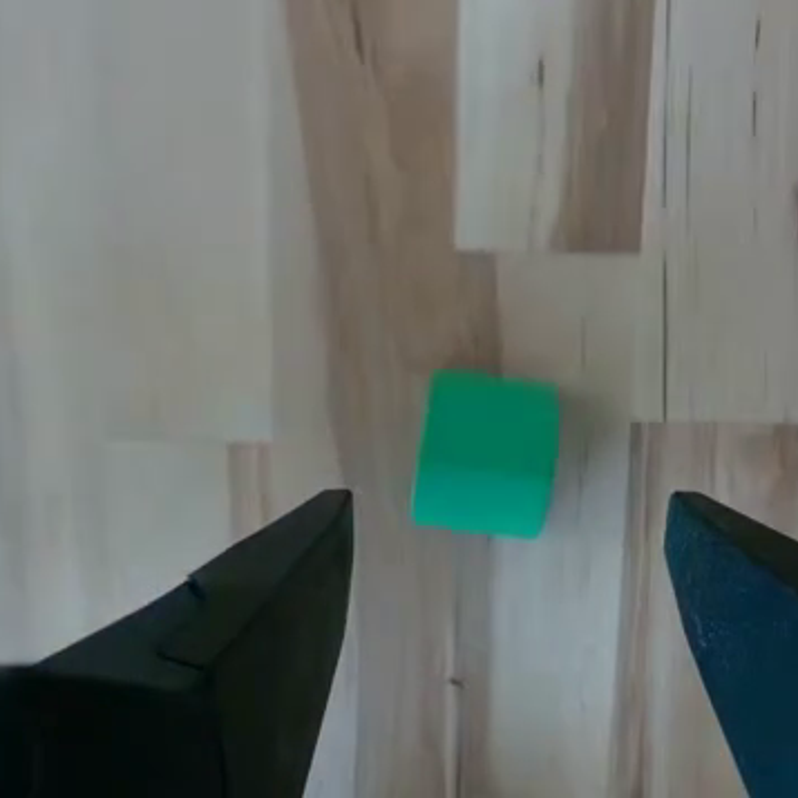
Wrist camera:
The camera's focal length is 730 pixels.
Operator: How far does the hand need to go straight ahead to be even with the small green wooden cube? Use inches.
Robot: 2.2 in
